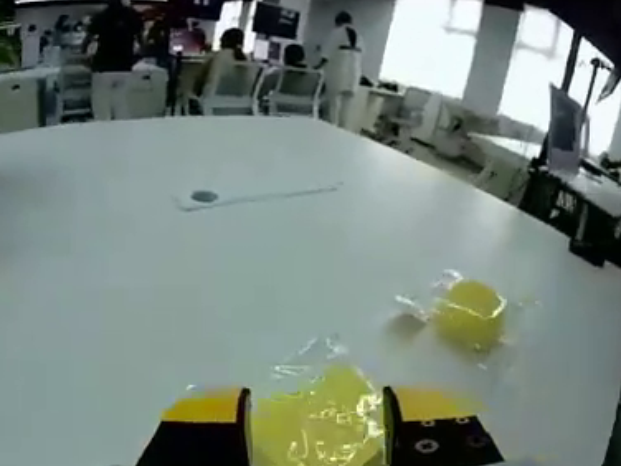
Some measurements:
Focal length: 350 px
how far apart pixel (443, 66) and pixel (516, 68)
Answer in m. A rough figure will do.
1.2 metres.

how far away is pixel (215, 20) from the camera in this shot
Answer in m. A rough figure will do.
3.0 metres.

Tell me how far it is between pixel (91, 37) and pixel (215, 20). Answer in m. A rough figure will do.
1.4 metres.

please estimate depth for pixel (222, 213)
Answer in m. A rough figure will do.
0.5 metres.

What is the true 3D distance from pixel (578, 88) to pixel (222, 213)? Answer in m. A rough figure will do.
4.7 metres.

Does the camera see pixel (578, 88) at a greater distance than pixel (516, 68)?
No.

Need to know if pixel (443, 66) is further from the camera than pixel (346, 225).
Yes.

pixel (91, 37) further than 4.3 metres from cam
No.

